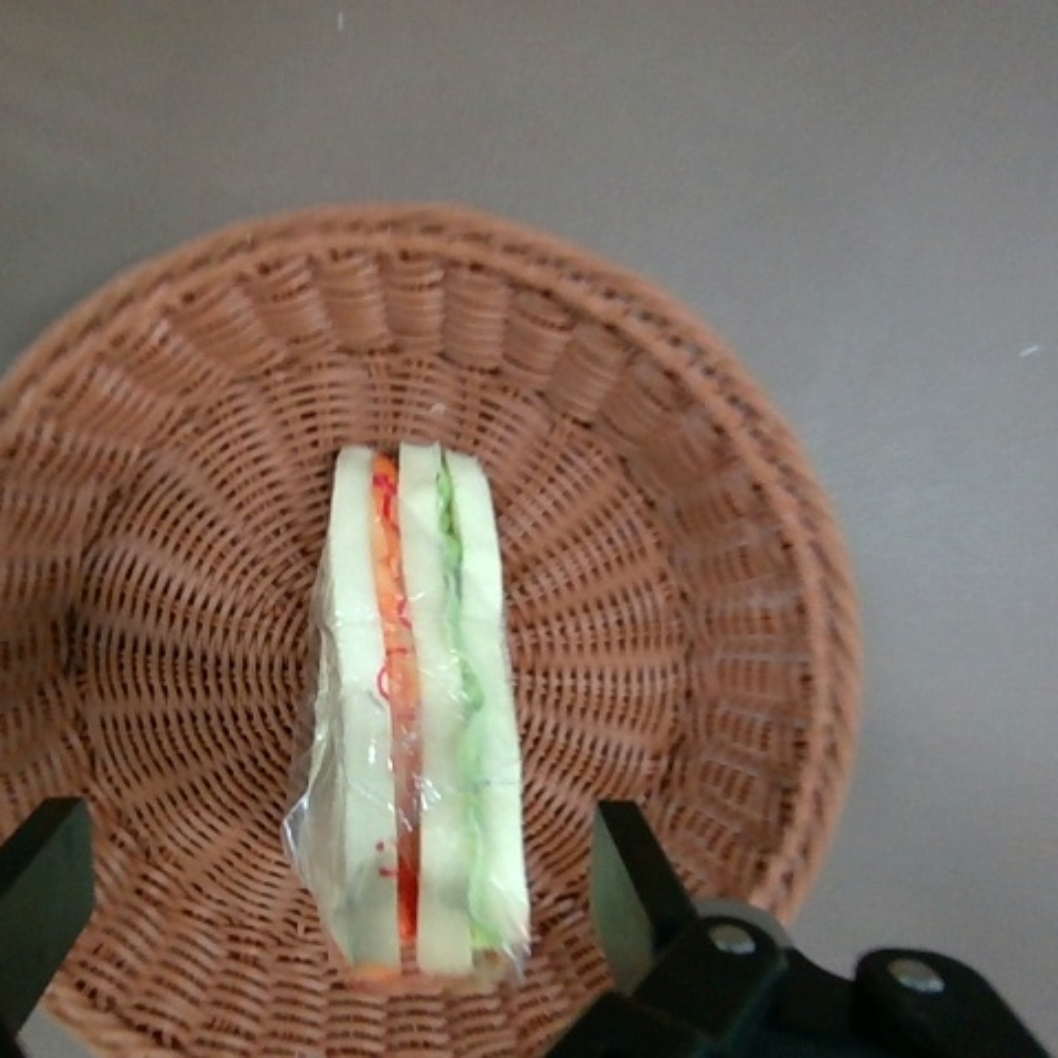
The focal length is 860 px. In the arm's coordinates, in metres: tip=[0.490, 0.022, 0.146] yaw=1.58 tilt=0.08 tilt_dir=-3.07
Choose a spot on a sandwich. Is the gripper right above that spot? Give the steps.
Sandwich: pixel (411, 704)
Where the gripper would land: (363, 730)
Gap right in the image ≈ 0.012 m
Gap up in the image ≈ 0.005 m
Image right, in the arm's axes = (cos(yaw), sin(yaw)) = (cos(1.58), sin(1.58)) = (-0.009, 1.000)
Image up, in the arm's axes = (-sin(yaw), cos(yaw)) = (-1.000, -0.009)
Move = gap right * image right + gap up * image up = 0.012 * (-0.009, 1.000) + 0.005 * (-1.000, -0.009) = (-0.005, 0.012) m
Goal = tip + move = (0.490, 0.022) + (-0.005, 0.012) = (0.485, 0.034) m
Distance to move = sqrt((-0.005)^2 + 0.012^2) = 0.013 m
Lined up (within 0.02 m)? 0.013 < 0.02, so yes
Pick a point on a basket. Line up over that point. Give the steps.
Basket: pixel (120, 549)
Where the gripper would land: (363, 730)
Gap right in the image ≈ -0.089 m
Gap up in the image ≈ 0.039 m
Image right, in the arm's axes = (cos(yaw), sin(yaw)) = (cos(1.58), sin(1.58)) = (-0.009, 1.000)
Image up, in the arm's axes = (-sin(yaw), cos(yaw)) = (-1.000, -0.009)
Move = gap right * image right + gap up * image up = -0.089 * (-0.009, 1.000) + 0.039 * (-1.000, -0.009) = (-0.038, -0.089) m
Goal = tip + move = (0.490, 0.022) + (-0.038, -0.089) = (0.452, -0.067) m
Distance to move = sqrt((-0.038)^2 + (-0.089)^2) = 0.097 m
Lined up before the move (within 0.02 m)? 0.097 >= 0.02, so no
